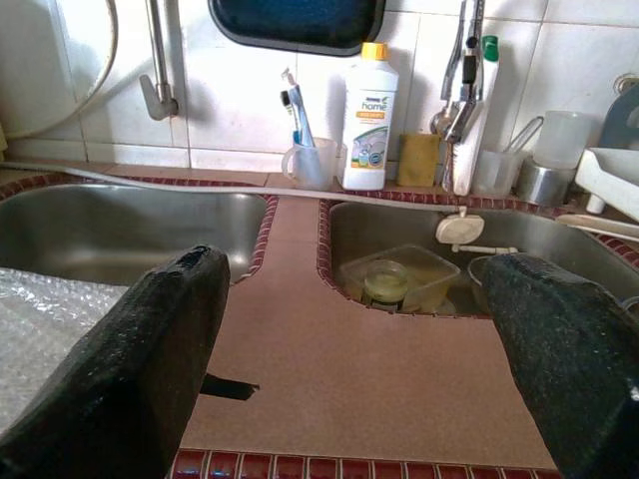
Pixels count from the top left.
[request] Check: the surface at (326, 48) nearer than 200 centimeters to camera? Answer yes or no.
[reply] yes
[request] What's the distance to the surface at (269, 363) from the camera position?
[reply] 31.6 centimeters
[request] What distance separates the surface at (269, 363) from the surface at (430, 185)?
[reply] 51.0 centimeters
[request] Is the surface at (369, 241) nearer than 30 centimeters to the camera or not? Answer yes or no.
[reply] no
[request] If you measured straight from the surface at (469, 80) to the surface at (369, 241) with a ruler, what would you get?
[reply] 29.8 centimeters
